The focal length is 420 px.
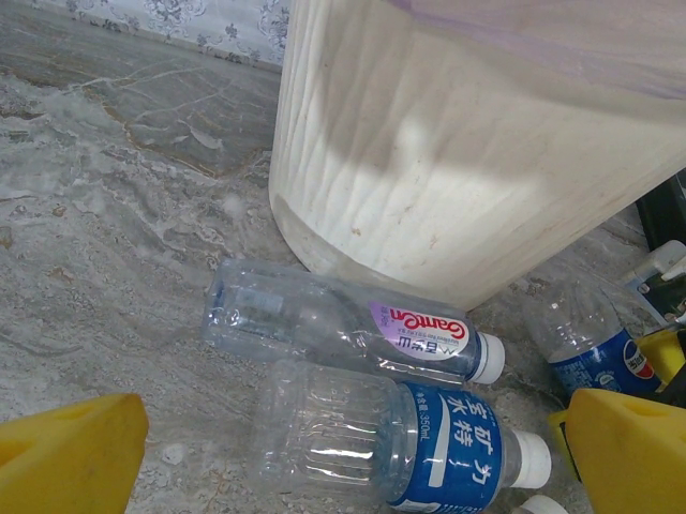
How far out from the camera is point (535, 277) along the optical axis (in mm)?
372

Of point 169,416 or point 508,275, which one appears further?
point 508,275

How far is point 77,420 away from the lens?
75 mm

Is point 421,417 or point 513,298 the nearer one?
point 421,417

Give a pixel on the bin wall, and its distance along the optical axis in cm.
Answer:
[450, 161], 17.5 cm

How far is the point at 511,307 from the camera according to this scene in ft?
1.130

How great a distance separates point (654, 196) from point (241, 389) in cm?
49.1

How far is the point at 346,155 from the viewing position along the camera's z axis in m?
0.209

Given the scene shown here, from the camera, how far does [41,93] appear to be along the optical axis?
0.316 meters

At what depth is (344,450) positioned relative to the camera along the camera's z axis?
0.190 m

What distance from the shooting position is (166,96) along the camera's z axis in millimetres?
355

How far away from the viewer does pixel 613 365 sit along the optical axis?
0.269 metres

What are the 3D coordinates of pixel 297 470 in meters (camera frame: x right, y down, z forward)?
(-0.022, 0.093, 0.183)

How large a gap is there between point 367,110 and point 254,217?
0.157 metres

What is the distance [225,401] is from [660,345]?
0.293 m

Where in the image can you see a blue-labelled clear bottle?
[407,439]

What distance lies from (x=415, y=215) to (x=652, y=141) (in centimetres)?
9.9

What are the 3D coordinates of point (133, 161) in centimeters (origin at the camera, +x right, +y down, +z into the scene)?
(-15.9, -7.1, 30.9)

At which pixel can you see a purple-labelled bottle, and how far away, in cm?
(354, 327), 23.2 cm

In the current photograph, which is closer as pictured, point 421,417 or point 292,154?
point 421,417
